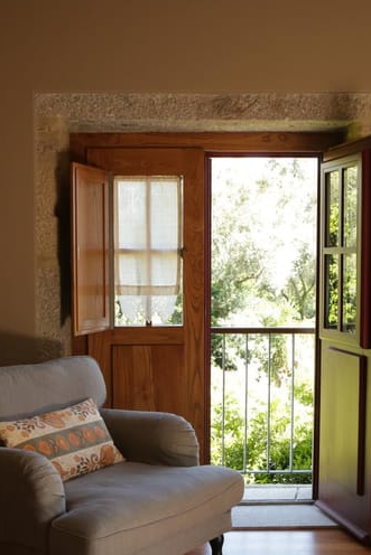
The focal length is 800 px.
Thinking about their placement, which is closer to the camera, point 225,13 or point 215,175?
point 225,13

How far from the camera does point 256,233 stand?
231 inches

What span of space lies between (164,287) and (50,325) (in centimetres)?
68

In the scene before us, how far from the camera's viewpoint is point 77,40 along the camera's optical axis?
3.99 meters

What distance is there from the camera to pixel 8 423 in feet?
10.5

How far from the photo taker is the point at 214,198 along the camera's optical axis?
5.86m

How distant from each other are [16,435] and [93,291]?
3.70 feet

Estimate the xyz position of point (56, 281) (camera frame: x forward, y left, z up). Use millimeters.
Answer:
(4052, 657, -20)

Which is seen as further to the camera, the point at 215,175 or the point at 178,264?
the point at 215,175

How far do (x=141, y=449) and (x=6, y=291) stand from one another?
1092mm

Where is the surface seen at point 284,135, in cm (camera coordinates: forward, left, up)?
(444, -54, 77)

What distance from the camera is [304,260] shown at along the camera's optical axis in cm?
587

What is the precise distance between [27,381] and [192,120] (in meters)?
1.57

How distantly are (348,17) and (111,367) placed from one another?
85.7 inches

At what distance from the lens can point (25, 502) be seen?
9.26ft

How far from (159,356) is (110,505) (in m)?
1.59

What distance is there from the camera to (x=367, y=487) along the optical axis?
3816mm

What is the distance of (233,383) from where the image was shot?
212 inches

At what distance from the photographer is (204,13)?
403 cm

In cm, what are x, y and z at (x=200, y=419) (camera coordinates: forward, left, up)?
(440, -8, -79)

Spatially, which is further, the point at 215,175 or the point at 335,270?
the point at 215,175
